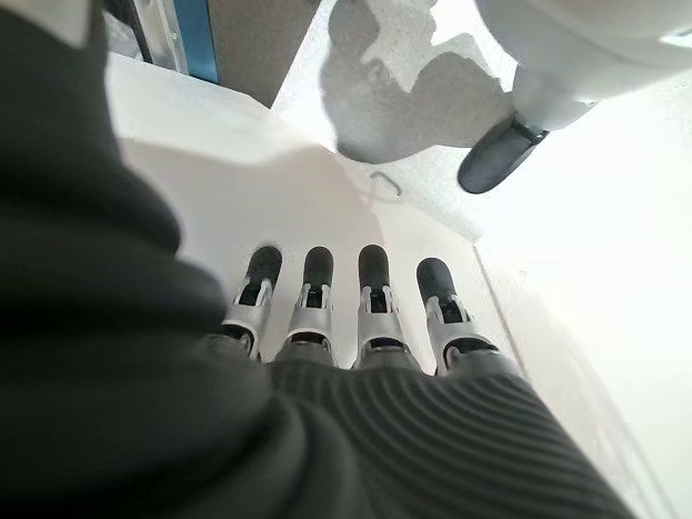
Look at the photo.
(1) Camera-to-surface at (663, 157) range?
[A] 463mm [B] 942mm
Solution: A
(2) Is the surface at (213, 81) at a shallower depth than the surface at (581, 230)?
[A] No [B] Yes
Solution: B
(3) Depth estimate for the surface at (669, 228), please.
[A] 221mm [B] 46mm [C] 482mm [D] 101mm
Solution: C
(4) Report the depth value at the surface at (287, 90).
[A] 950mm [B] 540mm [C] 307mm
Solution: B
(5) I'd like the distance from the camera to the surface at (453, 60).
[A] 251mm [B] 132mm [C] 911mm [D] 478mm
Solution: D
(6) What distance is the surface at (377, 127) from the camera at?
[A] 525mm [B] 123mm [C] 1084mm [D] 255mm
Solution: A
